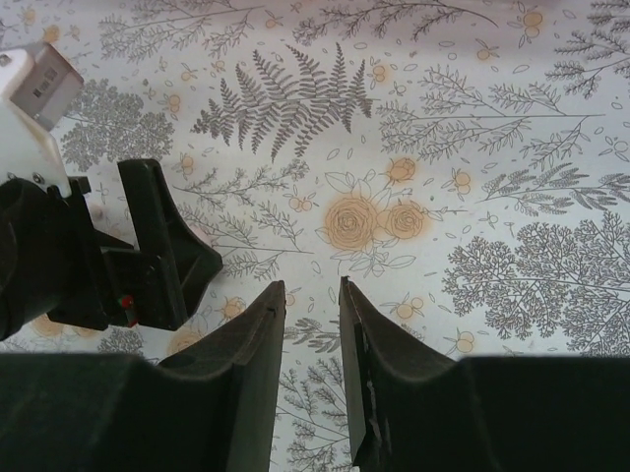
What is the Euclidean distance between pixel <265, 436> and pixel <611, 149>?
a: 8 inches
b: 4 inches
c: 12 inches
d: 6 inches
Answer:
c
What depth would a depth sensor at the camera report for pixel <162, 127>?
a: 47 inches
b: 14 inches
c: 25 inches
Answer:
b
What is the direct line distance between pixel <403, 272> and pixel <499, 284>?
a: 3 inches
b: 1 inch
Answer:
a
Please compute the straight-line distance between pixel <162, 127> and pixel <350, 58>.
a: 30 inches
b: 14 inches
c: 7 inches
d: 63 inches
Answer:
c
